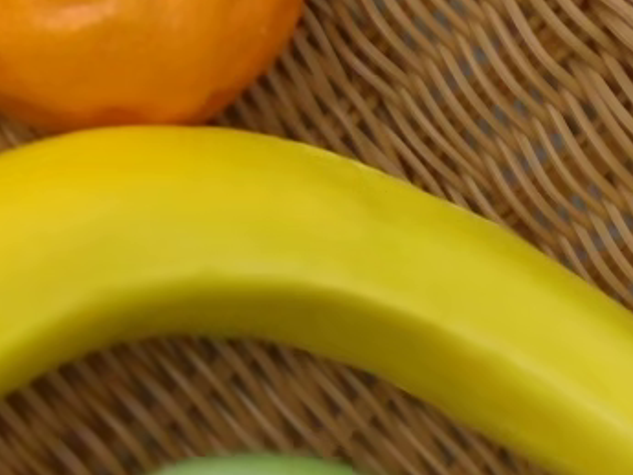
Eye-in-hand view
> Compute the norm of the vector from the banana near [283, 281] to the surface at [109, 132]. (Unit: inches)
1.5 inches
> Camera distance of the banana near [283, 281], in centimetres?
18.2 centimetres
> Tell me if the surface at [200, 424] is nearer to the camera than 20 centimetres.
No
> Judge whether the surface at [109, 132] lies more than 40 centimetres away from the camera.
No
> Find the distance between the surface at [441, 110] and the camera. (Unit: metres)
0.242 metres
